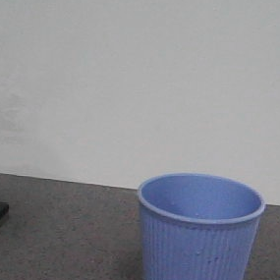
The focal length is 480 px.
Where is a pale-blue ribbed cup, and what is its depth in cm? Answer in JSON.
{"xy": [200, 247], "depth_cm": 27.2}
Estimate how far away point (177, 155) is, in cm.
57.2
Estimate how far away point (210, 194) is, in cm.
33.5
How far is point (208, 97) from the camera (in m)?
0.539
